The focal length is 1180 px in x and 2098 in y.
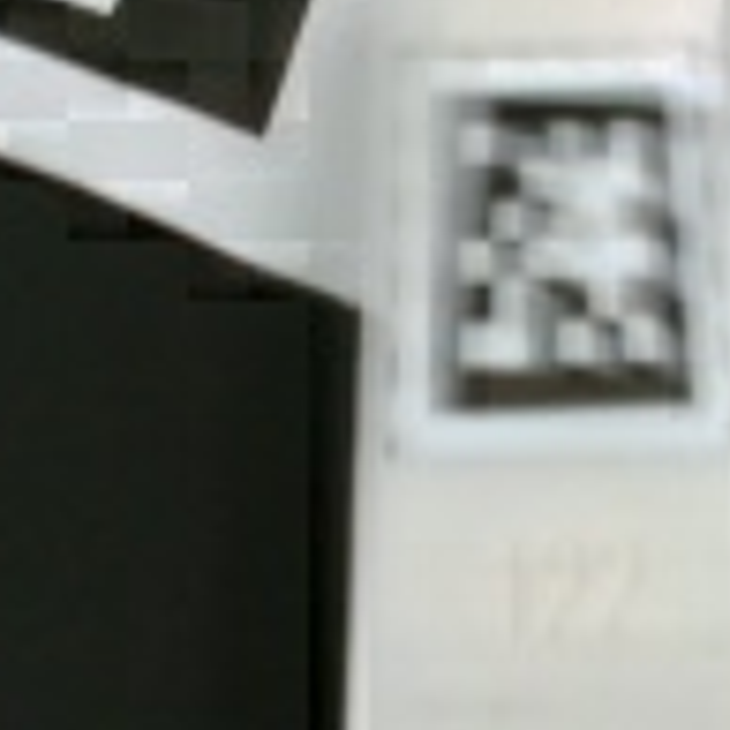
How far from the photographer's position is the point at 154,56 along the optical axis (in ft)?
0.501

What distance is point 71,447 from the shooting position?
0.429 feet

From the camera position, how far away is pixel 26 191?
5.75 inches

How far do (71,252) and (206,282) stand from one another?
1.6cm

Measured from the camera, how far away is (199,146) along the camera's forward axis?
0.146 m

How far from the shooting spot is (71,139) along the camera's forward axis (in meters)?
0.148

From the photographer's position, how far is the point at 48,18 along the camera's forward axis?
15.7cm

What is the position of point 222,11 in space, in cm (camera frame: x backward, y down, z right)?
(-15.5, -2.5, -1.8)

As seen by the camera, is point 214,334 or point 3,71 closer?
point 214,334

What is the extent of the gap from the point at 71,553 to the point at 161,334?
18 millimetres

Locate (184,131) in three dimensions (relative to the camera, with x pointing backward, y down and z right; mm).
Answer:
(-147, -16, -22)

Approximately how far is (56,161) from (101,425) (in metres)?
0.025

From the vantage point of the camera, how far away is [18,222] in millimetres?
144

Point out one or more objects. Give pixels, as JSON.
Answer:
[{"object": "tagged leg", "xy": [568, 560]}]

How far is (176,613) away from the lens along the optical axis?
0.121 metres
